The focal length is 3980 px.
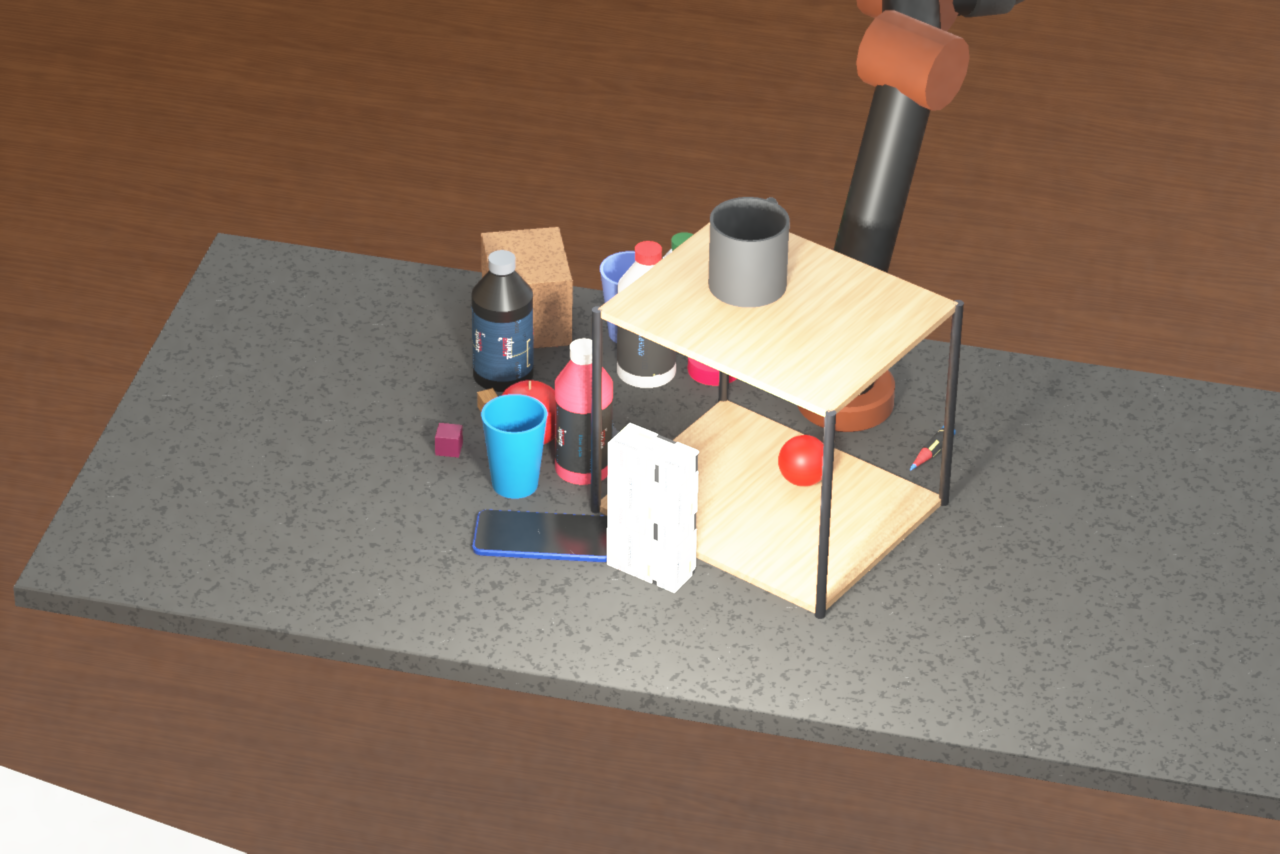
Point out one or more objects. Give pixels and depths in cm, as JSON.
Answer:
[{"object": "marker", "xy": [930, 448], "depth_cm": 443.3}, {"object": "bottle", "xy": [579, 416], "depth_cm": 434.2}]

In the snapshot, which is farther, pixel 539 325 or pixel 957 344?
pixel 539 325

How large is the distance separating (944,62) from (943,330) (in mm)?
1793

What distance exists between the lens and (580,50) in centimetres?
668.9

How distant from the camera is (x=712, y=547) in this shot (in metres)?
4.300

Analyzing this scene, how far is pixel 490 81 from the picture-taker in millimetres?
6608

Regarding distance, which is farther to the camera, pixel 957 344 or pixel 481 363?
pixel 481 363

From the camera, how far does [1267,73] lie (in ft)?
21.843

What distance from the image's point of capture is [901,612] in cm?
423.0

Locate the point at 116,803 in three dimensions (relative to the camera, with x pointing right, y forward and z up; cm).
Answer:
(-68.4, 520.3, -49.2)

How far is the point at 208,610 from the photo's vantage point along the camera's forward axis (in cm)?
421.9

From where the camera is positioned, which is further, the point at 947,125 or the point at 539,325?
the point at 947,125

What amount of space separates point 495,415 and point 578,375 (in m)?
0.109

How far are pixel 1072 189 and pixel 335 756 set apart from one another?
175.0cm

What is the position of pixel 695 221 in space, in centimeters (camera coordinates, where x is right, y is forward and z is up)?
(8.8, 628.9, 32.4)

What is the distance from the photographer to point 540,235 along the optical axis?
4619 millimetres

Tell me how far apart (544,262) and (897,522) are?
54.2 cm

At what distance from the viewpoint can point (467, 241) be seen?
623.7 cm
